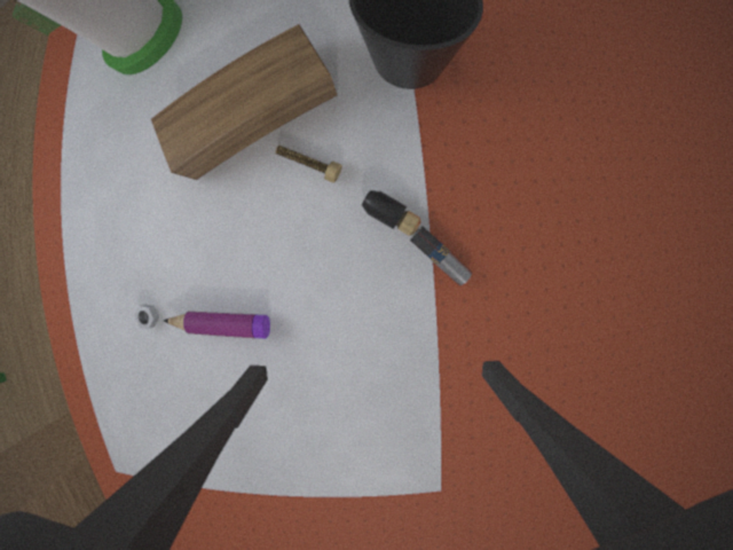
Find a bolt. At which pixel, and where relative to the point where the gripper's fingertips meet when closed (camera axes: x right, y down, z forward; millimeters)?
(312, 163), offset (-43, -122, 107)

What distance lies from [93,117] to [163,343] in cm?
23.9

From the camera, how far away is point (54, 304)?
0.955ft

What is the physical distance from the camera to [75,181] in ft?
0.91

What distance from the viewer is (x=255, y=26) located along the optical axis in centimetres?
25.4

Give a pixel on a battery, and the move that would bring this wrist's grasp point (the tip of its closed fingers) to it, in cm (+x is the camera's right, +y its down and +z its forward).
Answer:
(441, 256), offset (4.9, -5.4, 10.5)

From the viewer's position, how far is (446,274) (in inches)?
10.54

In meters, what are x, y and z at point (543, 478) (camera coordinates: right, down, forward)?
(0.169, 0.194, 0.281)

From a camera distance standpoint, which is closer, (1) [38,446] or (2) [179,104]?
(2) [179,104]

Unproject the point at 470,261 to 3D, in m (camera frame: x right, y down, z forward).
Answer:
(0.078, -0.010, 0.266)

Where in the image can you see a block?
[243,103]

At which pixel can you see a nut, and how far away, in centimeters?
(142, 319), 27.9 centimeters

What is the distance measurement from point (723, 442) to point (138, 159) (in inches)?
29.03

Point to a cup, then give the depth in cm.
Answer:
(417, 30), 24.2 cm

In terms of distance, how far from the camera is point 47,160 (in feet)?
0.91

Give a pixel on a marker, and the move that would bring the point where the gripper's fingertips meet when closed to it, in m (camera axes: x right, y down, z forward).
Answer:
(222, 324), offset (-0.113, -0.003, 0.114)

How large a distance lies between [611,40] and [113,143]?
0.48 m

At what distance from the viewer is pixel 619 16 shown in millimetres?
233

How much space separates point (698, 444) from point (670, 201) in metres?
0.29

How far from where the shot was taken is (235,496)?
0.30 metres

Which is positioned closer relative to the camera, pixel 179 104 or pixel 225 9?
pixel 179 104

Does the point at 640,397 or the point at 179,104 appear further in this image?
the point at 640,397

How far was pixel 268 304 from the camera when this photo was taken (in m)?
0.28
